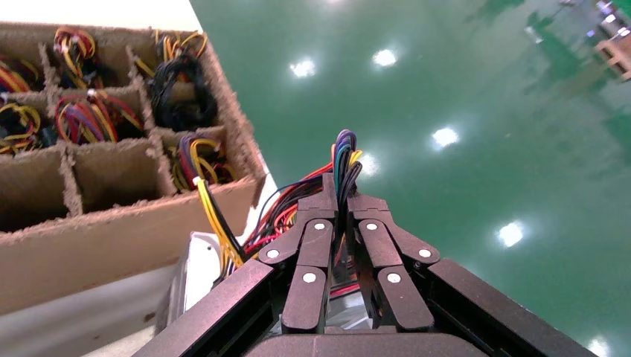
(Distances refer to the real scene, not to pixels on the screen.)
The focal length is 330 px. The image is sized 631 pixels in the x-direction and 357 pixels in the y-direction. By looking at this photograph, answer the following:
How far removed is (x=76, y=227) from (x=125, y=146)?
4.42 inches

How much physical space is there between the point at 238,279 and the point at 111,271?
0.379 metres

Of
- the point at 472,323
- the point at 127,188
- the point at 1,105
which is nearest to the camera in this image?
the point at 472,323

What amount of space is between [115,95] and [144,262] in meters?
0.205

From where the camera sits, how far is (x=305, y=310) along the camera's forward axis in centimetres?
7.8

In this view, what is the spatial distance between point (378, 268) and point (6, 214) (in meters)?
0.476

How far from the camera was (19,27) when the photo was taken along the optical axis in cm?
36.3

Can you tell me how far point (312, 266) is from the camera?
94 mm

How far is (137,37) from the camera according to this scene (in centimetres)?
42.2

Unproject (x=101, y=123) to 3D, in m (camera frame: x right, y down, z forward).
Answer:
(-0.237, -0.065, 0.353)

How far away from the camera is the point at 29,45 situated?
37.2 cm

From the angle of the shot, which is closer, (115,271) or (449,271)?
(449,271)

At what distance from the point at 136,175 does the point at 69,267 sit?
0.128 m

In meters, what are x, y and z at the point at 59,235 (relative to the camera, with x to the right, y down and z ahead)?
(-0.232, 0.048, 0.289)

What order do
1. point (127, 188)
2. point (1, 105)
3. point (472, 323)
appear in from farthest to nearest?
point (127, 188)
point (1, 105)
point (472, 323)

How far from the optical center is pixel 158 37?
0.426m

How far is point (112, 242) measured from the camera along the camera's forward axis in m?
0.332

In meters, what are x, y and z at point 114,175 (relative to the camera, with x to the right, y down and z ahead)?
(-0.251, -0.009, 0.397)

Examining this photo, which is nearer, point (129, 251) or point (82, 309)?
point (129, 251)

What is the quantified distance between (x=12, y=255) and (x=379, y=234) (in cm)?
34.1

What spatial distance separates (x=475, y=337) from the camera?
83 mm

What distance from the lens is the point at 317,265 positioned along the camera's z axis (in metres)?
0.093

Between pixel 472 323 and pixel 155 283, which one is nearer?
pixel 472 323
